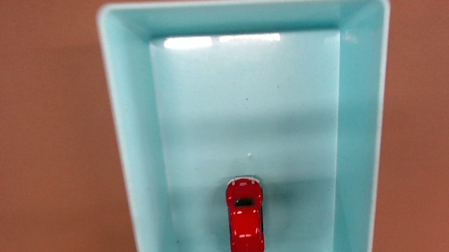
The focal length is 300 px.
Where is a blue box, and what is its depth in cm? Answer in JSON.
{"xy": [263, 88], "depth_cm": 36.1}
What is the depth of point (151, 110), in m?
0.345
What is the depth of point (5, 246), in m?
0.410
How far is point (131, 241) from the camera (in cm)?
41.3
